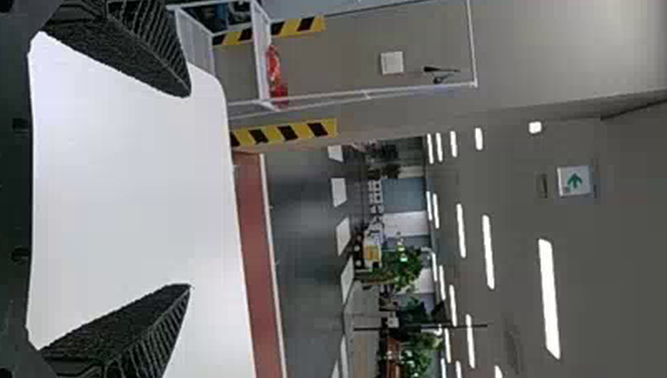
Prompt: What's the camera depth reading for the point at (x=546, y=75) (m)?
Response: 1.95 m

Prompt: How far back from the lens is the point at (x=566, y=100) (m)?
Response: 1.94 m

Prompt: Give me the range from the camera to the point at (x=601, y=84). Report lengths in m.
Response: 1.91 m

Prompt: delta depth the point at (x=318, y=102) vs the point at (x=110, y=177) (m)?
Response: 1.82 m

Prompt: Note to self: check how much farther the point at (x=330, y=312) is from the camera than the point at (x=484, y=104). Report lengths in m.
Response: 3.35 m

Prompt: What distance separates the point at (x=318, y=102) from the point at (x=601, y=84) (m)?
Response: 1.55 m

